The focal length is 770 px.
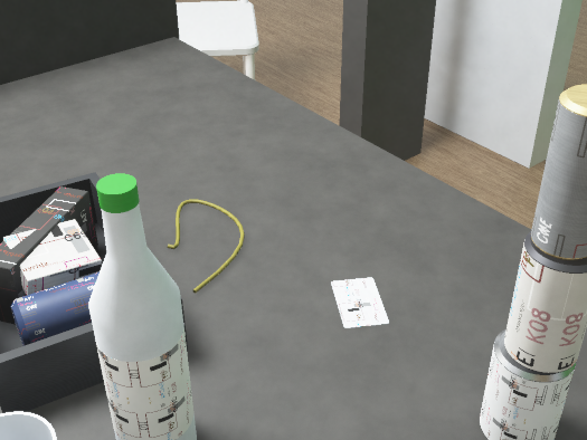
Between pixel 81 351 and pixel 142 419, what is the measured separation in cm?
14.1

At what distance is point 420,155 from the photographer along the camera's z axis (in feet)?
8.730

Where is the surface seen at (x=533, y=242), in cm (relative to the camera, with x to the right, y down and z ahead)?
(19.8, 1.9, 62.8)

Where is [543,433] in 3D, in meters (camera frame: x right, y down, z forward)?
(0.236, 0.202, 0.720)

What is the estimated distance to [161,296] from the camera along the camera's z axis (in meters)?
0.628

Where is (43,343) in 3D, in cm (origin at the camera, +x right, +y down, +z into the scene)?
(-24.8, 12.3, 76.6)

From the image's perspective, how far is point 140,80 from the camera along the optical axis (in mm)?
1451

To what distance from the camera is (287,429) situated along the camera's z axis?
0.770 metres

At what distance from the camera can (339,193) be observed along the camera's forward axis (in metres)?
1.126

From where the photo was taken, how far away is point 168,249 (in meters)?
1.016

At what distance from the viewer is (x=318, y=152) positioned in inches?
48.26

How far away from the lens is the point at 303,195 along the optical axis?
1121mm

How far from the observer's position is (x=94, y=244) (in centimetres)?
100.9

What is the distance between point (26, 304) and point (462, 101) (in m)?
2.138
